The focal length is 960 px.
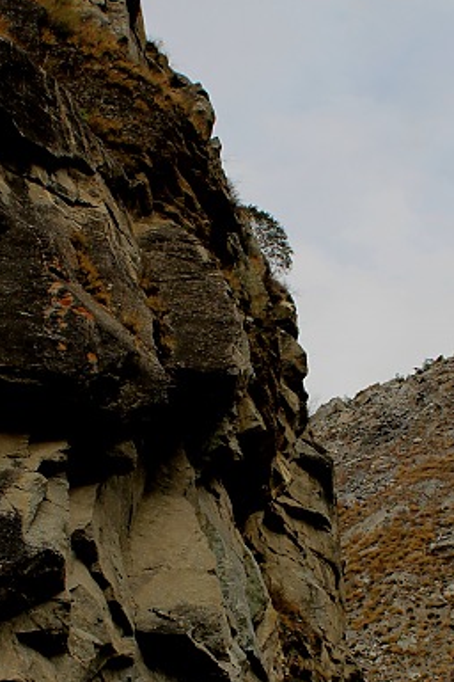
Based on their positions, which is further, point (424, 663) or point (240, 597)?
point (424, 663)

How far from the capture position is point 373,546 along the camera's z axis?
218 ft

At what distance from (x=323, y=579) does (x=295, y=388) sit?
22.5 ft

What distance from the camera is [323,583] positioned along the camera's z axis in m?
32.6

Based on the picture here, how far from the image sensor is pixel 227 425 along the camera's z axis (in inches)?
840

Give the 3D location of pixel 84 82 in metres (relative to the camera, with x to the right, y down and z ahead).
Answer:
(-3.13, -5.59, 21.97)

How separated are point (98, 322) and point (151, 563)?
543 cm

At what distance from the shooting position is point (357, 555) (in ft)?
215

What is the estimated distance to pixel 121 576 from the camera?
16484mm

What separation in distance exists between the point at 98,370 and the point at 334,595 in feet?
72.6

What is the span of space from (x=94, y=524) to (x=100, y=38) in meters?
12.3

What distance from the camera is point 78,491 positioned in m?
15.6

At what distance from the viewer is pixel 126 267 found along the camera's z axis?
17893 millimetres

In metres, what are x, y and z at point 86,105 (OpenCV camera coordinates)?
(-3.09, -5.08, 21.87)

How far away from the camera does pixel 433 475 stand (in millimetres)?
74199

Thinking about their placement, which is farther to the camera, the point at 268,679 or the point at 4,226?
the point at 268,679

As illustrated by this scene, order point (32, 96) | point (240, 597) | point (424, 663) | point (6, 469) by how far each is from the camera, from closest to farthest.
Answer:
1. point (6, 469)
2. point (32, 96)
3. point (240, 597)
4. point (424, 663)

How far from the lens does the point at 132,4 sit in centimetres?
2723

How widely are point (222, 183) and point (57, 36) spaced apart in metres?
5.84

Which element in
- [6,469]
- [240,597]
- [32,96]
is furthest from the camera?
[240,597]

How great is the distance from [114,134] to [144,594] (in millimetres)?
10132

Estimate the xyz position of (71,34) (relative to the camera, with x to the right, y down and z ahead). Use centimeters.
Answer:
(-346, -674, 2247)

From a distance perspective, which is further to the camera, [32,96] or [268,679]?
[268,679]
